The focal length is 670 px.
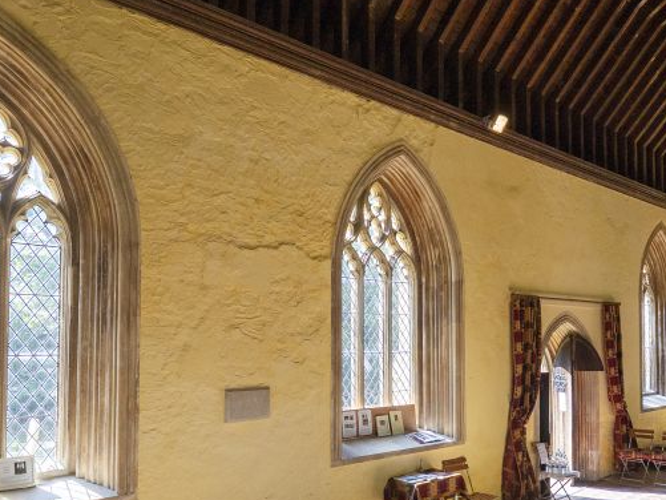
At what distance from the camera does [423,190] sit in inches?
334

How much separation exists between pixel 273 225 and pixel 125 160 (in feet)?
5.00

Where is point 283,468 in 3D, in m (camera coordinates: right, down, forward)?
(-0.47, 2.17, 6.52)

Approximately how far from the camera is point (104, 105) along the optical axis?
19.2 ft

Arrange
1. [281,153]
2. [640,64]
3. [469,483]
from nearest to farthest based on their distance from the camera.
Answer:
[281,153], [469,483], [640,64]

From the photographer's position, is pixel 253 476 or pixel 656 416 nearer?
pixel 253 476

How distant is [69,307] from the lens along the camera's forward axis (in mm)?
5952

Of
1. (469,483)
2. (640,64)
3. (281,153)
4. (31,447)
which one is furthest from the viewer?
(640,64)

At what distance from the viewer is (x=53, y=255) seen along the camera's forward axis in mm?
6008

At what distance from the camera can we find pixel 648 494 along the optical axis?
982cm

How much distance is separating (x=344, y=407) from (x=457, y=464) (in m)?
1.56

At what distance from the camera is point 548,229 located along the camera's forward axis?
33.4 feet

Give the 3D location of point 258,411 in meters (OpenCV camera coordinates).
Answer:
(-0.69, 1.56, 6.36)

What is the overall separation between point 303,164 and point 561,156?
5078 mm

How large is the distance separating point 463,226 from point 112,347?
15.9 ft

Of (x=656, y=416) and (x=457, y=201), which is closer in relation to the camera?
(x=457, y=201)

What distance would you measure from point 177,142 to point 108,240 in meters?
1.06

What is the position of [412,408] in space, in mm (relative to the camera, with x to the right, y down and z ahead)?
(1061, 2094, 8579)

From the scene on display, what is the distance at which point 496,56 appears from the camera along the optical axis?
9436mm

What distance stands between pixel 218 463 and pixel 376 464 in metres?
2.06

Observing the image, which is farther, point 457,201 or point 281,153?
point 457,201

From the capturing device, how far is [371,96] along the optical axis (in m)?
7.87

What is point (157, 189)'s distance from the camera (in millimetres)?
5999
